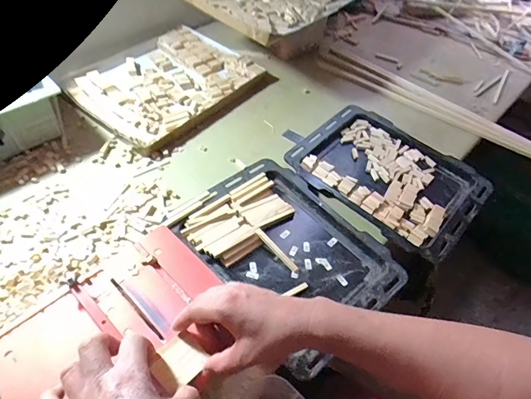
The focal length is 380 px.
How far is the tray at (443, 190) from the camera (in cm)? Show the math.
Endpoints: (318, 128), (465, 230)
Actual span ≈ 36.9 cm
Apparent span = sqrt((465 - 318)^2 + (230 - 128)^2) = 179 px
Distance from the camera = focal length * actual span / apparent span = 380 * 36.9 / 179 = 78.3 cm
